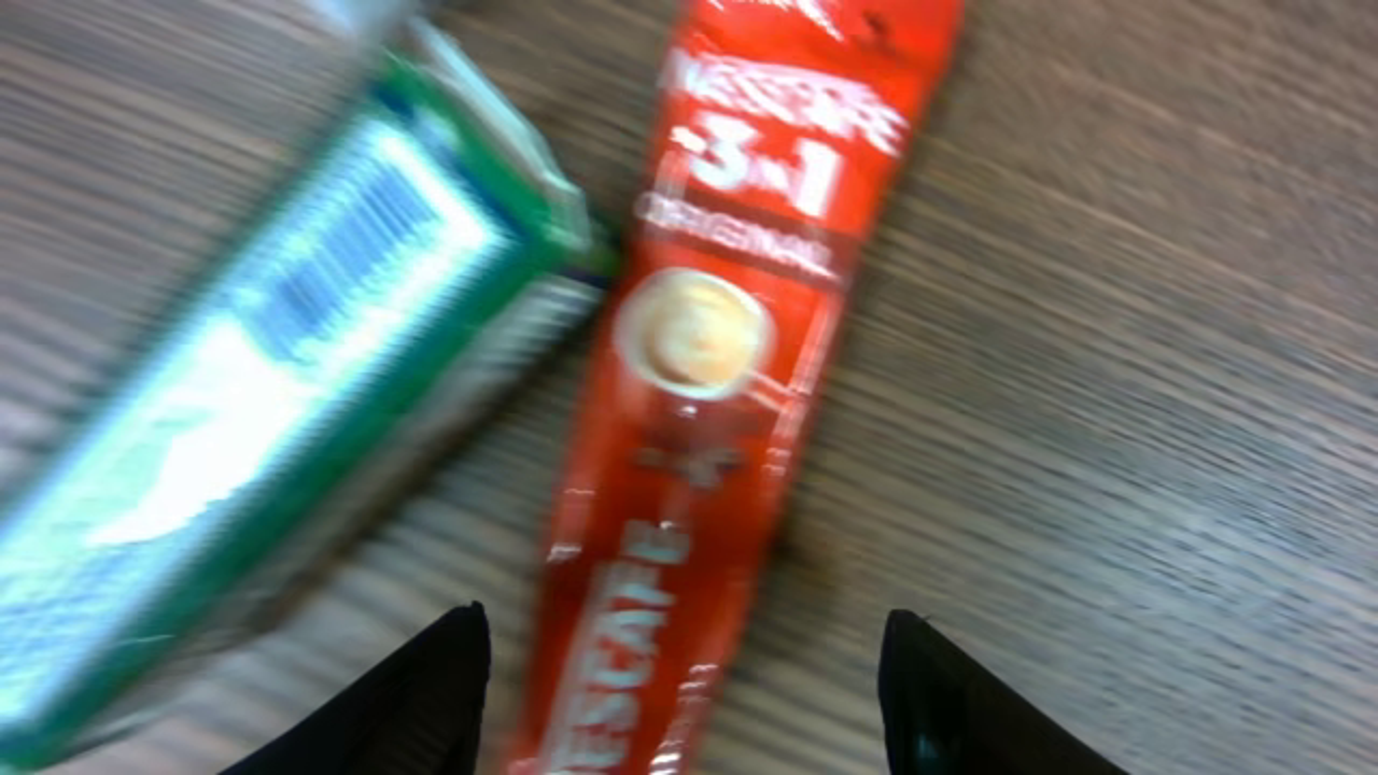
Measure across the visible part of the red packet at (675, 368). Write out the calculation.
Real size: about 2.9 cm
Edge pixels: (600, 343), (808, 412)
Size in pixels = sqrt((808 - 600)^2 + (412 - 343)^2) = 219 px
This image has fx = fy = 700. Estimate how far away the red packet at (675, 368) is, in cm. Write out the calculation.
Depth = focal length * real size / size in pixels = 700 * 2.9 / 219 = 9.3 cm
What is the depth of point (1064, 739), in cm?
6.1
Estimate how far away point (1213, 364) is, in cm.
9.9
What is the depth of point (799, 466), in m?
0.104
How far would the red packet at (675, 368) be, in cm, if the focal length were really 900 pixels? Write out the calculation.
Depth = focal length * real size / size in pixels = 900 * 2.9 / 219 = 11.9 cm
